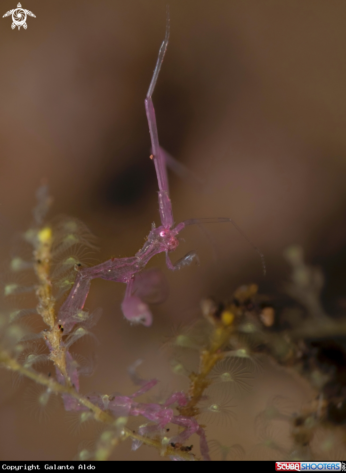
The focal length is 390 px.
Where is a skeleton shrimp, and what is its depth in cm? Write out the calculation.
Position in the image: (153, 241)
Edges: (124, 315), (167, 17)
Span in pixels = √((167 - 124)² + (315 - 17)²) = 301 px
True span ≈ 1.1 cm
Depth = focal length × true span / span in pixels = 390 × 1.1 / 301 = 1.4 cm
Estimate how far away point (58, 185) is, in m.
0.016
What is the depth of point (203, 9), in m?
0.015
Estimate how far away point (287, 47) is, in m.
0.015
